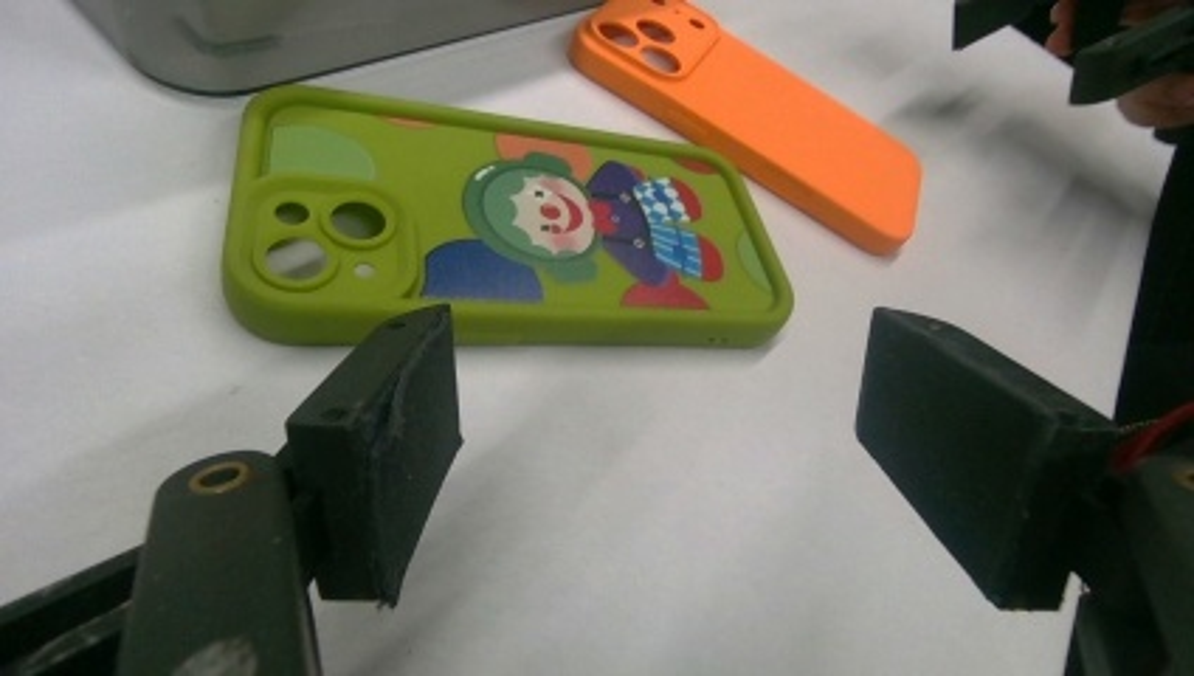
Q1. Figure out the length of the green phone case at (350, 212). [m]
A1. roughly 0.15 m

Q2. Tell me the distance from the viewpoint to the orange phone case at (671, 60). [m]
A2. roughly 0.24 m

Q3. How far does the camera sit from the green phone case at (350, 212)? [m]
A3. roughly 0.15 m

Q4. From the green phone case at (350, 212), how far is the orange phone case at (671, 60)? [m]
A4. roughly 0.15 m

